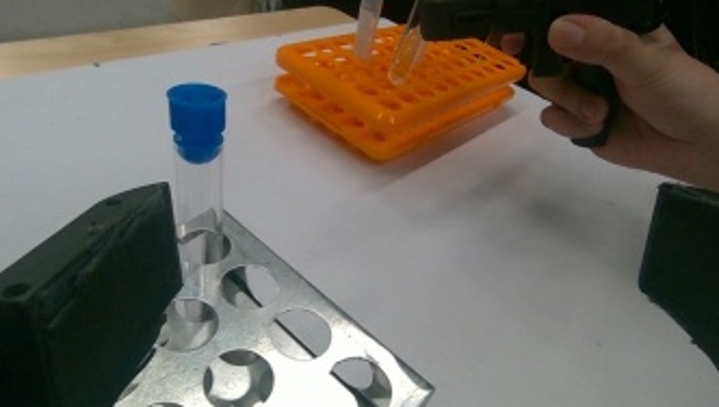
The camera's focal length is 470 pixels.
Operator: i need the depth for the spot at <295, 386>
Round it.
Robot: 0.13 m
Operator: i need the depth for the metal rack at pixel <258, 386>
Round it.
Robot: 0.13 m
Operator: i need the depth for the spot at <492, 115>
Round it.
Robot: 0.48 m
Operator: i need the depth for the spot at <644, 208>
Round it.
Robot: 0.40 m
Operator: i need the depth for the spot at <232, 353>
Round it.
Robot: 0.13 m
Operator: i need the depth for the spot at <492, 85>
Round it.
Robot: 0.43 m
